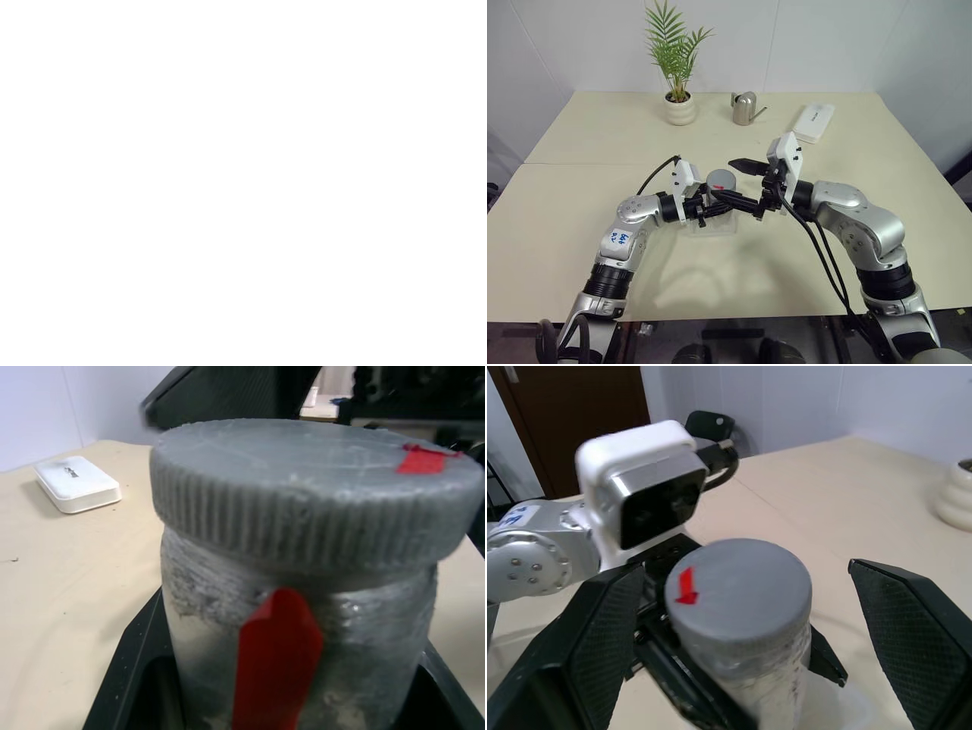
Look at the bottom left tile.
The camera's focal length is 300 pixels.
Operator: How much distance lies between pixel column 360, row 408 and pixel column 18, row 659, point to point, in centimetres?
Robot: 25.1 cm
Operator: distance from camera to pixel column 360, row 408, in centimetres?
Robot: 11.4 cm
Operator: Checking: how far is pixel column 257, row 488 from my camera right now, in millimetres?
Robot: 52 mm
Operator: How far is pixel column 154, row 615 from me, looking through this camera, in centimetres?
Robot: 6.9 cm
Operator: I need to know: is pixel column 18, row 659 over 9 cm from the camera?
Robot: Yes
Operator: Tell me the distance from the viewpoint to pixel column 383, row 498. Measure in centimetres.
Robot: 4.9 cm
